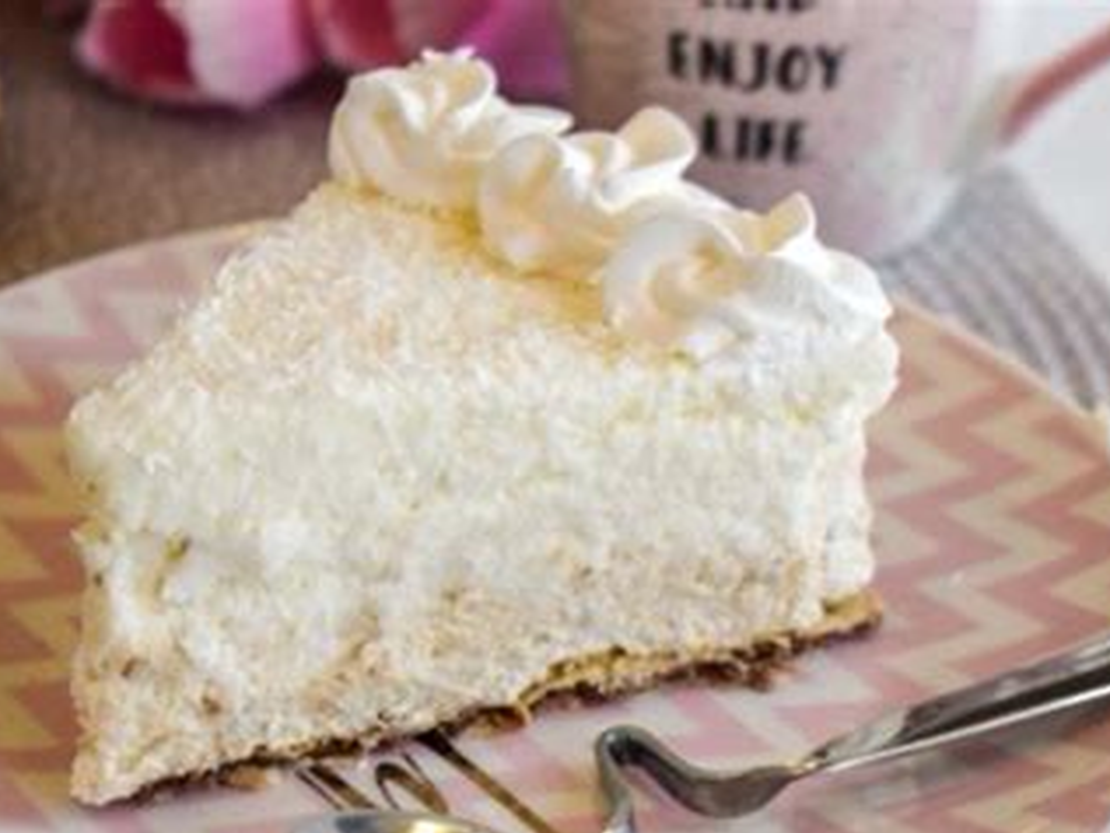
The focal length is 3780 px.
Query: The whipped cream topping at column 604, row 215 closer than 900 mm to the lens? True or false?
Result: True
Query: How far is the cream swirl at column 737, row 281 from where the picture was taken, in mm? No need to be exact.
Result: 461
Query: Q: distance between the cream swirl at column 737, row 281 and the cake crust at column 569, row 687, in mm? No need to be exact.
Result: 55
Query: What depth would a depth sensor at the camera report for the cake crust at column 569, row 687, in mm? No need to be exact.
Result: 471
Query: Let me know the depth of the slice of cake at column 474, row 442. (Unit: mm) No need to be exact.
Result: 452
